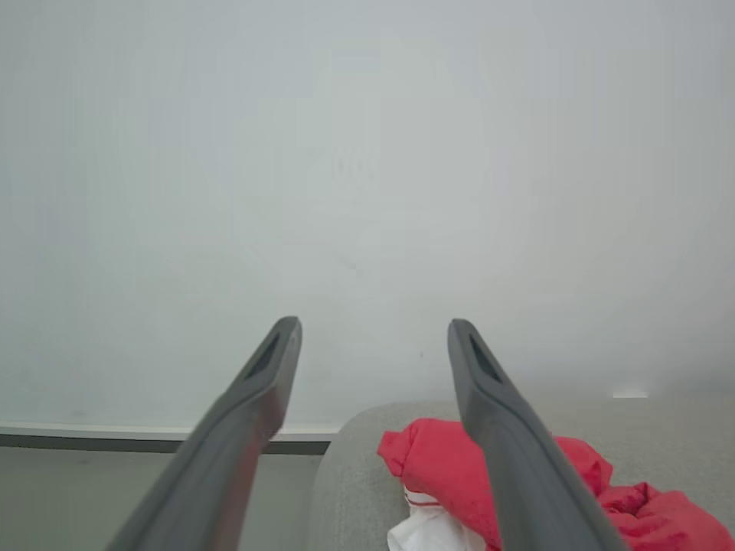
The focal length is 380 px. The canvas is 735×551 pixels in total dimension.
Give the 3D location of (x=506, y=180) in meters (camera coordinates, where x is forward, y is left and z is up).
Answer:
(0.549, -0.207, 0.142)

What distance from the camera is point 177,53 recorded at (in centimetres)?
46.8

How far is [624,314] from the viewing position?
65.3 cm

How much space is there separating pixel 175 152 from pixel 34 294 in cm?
35.2

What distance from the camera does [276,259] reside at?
595mm

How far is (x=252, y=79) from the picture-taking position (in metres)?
0.484

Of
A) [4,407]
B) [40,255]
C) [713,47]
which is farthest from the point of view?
[4,407]

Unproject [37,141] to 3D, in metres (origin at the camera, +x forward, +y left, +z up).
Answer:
(0.506, 0.455, 0.185)

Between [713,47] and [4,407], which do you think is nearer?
[713,47]

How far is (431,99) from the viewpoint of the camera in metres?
0.500

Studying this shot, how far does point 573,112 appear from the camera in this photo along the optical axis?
0.506 metres

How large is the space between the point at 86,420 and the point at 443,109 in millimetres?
859

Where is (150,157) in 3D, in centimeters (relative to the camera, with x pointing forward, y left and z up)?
(52.2, 30.4, 16.5)

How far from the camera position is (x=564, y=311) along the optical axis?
652 mm

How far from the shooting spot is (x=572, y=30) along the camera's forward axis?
1.514 feet

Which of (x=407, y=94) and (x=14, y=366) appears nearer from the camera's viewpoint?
(x=407, y=94)

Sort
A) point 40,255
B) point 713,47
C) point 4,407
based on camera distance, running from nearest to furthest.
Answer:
point 713,47 < point 40,255 < point 4,407

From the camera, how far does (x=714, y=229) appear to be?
578 mm

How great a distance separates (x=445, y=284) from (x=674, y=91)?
1.402 ft

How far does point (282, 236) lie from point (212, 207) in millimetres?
109

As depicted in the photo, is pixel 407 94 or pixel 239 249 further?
pixel 239 249

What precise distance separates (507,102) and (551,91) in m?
0.062

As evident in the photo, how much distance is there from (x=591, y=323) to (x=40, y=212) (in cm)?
91.8
